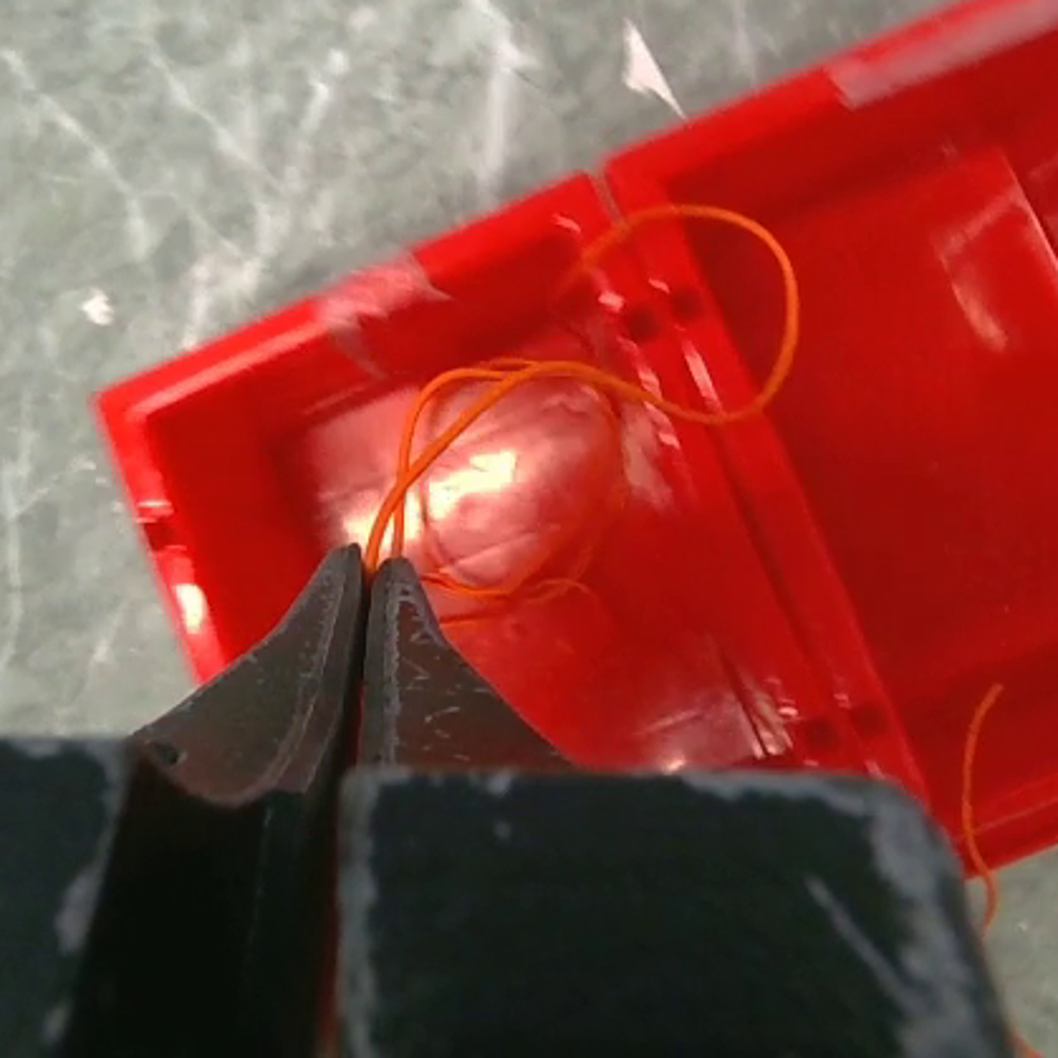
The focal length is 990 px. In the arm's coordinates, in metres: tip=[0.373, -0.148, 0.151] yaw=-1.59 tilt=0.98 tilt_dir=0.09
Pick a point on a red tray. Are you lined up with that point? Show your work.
Red tray: at (970, 501)
Where the gripper would land if lowered vertically: (470, 562)
Gap right in the picture ≈ 0.134 m
Gap up in the picture ≈ 0.018 m
Picture right, in the arm's axes = (cos(yaw), sin(yaw)) = (cos(-1.59), sin(-1.59)) = (-0.019, -1.000)
Picture up, in the arm's axes = (-sin(yaw), cos(yaw)) = (1.000, -0.019)
Move = gap right × picture right + gap up × picture up = 0.134 × (-0.019, -1.000) + 0.018 × (1.000, -0.019) = (0.015, -0.134) m
Goal = tip + move = (0.373, -0.148) + (0.015, -0.134) = (0.388, -0.282) m
Length of the move = √(0.015² + (-0.134)²) = 0.135 m
Lined up (within 0.02 m)? 0.135 ≥ 0.02, so no
